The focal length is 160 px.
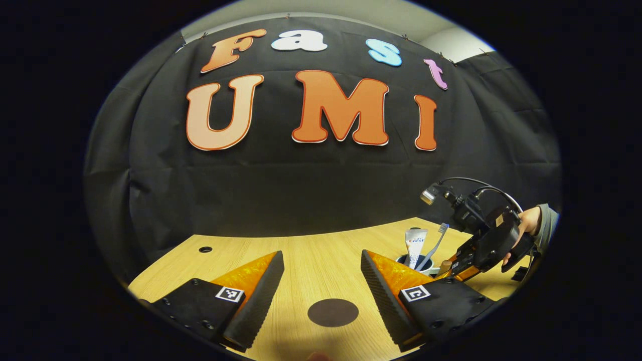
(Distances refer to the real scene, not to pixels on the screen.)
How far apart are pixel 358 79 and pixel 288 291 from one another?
83.8 cm

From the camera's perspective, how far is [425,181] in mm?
725

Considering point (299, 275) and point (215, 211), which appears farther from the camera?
point (215, 211)

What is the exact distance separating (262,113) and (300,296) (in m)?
0.623

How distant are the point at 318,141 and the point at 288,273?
49.1 cm

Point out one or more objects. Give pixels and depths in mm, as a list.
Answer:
- wooden desktop [311, 250]: 531 mm

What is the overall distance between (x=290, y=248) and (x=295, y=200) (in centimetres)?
20.9

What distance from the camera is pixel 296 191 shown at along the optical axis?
0.581 meters

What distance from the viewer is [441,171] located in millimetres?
731

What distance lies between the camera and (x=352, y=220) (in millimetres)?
681

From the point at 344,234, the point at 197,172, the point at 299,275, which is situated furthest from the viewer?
the point at 344,234

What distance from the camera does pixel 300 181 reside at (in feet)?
1.883

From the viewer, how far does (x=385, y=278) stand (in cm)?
8.7

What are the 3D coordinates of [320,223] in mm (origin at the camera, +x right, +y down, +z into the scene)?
(-3, 187, 647)

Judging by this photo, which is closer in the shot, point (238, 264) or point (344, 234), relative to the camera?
point (238, 264)

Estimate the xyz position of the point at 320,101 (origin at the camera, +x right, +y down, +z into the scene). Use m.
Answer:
(-0.004, -0.333, 0.500)

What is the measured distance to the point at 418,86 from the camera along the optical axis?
0.567 metres

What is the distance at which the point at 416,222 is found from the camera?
754mm
